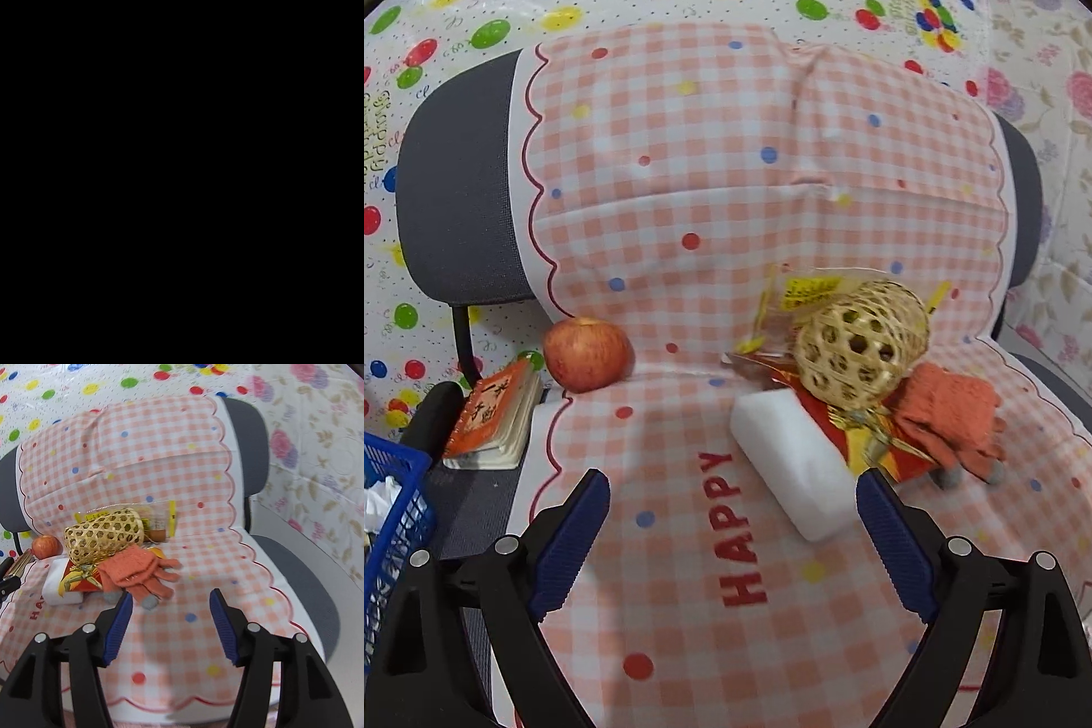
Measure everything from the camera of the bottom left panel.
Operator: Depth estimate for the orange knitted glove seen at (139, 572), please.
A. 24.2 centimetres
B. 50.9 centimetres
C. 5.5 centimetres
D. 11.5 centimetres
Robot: A
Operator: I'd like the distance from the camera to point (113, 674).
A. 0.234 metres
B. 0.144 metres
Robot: B
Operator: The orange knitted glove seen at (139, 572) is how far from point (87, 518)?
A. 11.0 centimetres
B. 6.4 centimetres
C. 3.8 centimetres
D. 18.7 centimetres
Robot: D
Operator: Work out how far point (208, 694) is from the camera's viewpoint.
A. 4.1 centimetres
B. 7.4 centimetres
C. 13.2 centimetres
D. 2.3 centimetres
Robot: C
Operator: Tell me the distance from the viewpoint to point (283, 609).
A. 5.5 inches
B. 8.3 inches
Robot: B
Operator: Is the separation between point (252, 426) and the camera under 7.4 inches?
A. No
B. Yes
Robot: A
